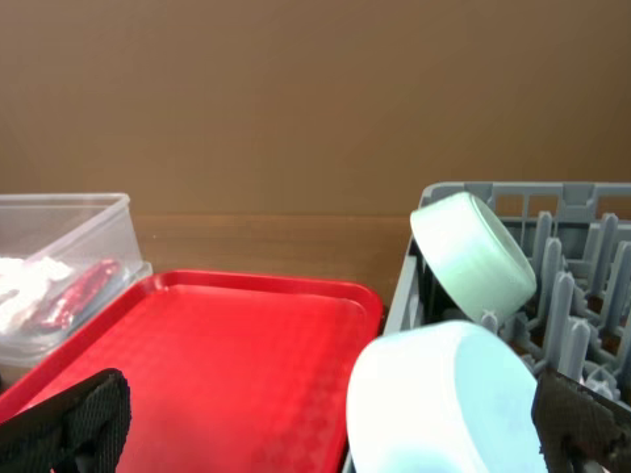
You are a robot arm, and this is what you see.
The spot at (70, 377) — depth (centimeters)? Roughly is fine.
40
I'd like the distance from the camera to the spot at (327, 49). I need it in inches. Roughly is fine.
22
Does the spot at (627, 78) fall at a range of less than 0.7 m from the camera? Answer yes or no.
Yes.
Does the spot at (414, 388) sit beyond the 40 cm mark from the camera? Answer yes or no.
No.
